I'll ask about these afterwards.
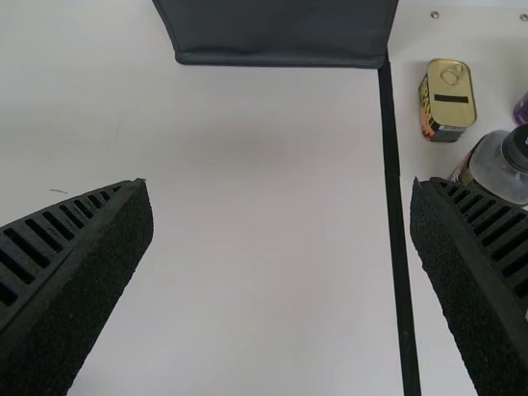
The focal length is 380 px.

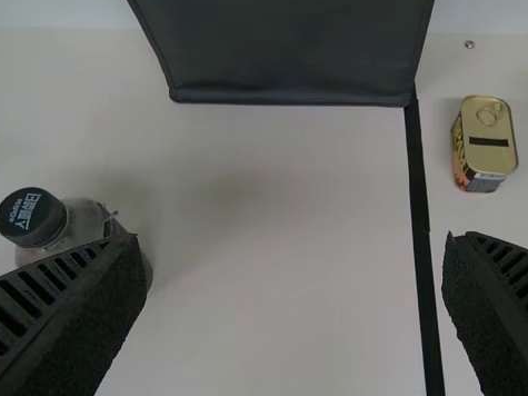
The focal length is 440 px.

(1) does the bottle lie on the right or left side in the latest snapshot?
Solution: left
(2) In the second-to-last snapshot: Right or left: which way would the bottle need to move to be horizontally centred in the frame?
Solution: left
